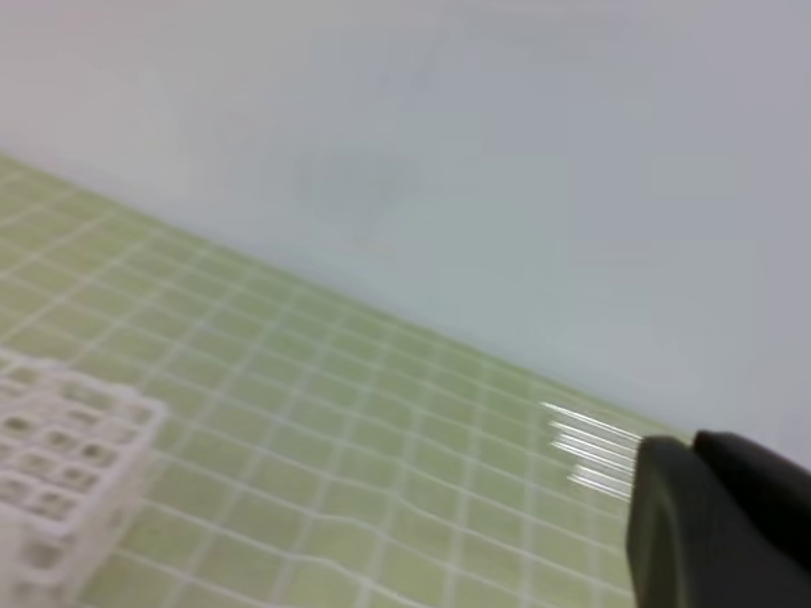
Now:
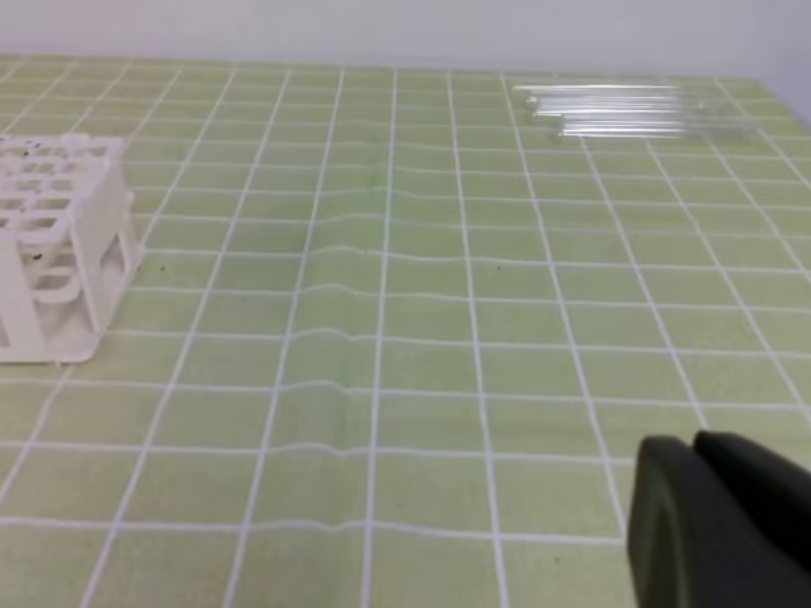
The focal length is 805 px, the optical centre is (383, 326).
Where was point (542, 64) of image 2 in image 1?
[572, 379]
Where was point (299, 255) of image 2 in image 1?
[286, 555]
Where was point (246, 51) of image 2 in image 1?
[308, 273]
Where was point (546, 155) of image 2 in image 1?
[550, 499]
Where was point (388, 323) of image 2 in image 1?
out of view
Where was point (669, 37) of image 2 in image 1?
[695, 399]
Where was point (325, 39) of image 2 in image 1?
[384, 289]
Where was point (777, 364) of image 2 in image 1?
out of view
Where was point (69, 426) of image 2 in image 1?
out of view
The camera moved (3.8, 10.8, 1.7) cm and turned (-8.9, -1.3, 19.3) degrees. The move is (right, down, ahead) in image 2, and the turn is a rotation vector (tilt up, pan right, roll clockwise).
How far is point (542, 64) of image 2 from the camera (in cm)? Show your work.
Same point in image 1: (572, 379)
Lens distortion: small
Corrected for the turn = (572, 379) rotated by (8.9, 1.3, -19.3) degrees = (579, 186)
Shift in y = 186 - 64 = 122 px
Pixels from centre = 186 - 326 = -140 px
Depth = (focal length · move down - pixels from centre · move ahead) / shift = (805 · 10.8 - (-140) · 1.7) / 122 = (8694 - (-238)) / 122 = 8932 / 122 = 73.2 cm
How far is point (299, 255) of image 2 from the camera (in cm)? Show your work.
Same point in image 1: (286, 555)
Lens distortion: small
Corrected for the turn = (286, 555) rotated by (8.9, 1.3, -19.3) degrees = (365, 442)
Shift in y = 442 - 255 = 187 px
Pixels from centre = 442 - 326 = 116 px
Depth = (focal length · move down - pixels from centre · move ahead) / shift = (805 · 10.8 - 116 · 1.7) / 187 = (8694 - 197.2) / 187 = 8496.8 / 187 = 45.4 cm
